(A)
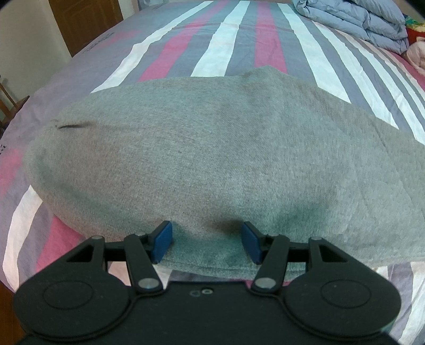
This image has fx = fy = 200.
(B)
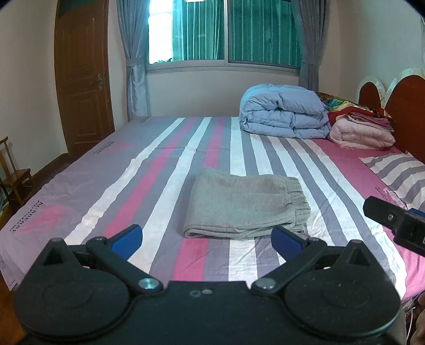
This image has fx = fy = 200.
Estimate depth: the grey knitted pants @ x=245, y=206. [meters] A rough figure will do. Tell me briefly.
Approximately 0.47 meters.
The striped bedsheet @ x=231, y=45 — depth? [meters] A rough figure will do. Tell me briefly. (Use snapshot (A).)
That's 0.34 meters.
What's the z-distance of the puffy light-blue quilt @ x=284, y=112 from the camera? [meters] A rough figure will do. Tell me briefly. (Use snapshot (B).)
The depth is 1.00 meters.
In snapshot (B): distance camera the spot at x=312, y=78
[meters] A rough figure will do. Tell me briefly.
1.54 meters, roughly.
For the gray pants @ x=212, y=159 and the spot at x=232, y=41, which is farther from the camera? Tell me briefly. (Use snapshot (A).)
Probably the spot at x=232, y=41.
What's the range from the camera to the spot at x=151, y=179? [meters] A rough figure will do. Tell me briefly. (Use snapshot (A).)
The depth is 0.16 meters.
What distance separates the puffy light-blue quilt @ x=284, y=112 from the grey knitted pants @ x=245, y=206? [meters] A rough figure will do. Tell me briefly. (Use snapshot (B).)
Best guess: 0.78 meters.
